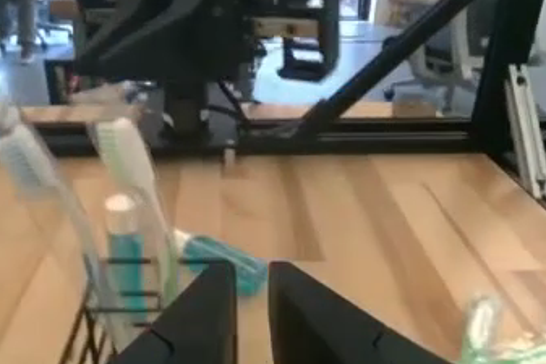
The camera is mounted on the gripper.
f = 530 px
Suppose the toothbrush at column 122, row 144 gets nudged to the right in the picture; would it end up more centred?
yes
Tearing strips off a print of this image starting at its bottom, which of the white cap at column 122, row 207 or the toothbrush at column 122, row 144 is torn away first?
the white cap
